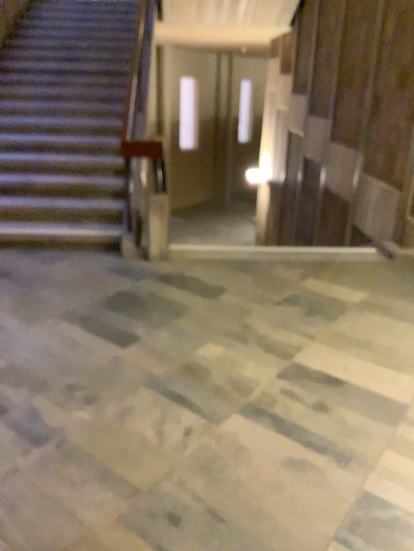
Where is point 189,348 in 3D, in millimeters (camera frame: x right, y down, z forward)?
(-90, 435, 2566)

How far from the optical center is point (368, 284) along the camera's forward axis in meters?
3.51

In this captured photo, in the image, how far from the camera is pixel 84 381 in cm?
225

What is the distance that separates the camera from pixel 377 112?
4.61m

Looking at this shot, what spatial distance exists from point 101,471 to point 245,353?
1054mm

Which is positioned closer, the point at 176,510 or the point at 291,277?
the point at 176,510

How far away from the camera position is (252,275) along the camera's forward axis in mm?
3623

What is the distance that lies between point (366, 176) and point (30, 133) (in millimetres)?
3525

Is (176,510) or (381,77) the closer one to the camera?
(176,510)

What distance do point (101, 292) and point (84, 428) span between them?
140 centimetres

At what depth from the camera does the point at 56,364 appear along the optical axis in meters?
2.38

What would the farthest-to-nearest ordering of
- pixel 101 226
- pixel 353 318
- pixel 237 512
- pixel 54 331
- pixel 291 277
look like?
pixel 101 226 → pixel 291 277 → pixel 353 318 → pixel 54 331 → pixel 237 512

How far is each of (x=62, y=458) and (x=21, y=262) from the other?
2302 mm

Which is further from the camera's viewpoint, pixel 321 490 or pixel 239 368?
pixel 239 368

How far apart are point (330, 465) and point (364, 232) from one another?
11.4 ft

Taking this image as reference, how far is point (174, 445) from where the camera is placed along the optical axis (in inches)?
73.4

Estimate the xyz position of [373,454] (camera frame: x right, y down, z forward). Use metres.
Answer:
(0.66, 0.73, 1.86)

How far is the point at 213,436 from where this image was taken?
6.29ft

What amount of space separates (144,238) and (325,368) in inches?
75.3

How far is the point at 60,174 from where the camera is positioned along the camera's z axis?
4633mm

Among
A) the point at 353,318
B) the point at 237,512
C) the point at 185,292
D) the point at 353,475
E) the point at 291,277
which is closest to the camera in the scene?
the point at 237,512

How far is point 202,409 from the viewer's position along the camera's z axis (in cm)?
209

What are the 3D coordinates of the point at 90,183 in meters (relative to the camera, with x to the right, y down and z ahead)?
(-1.13, -0.84, 4.57)
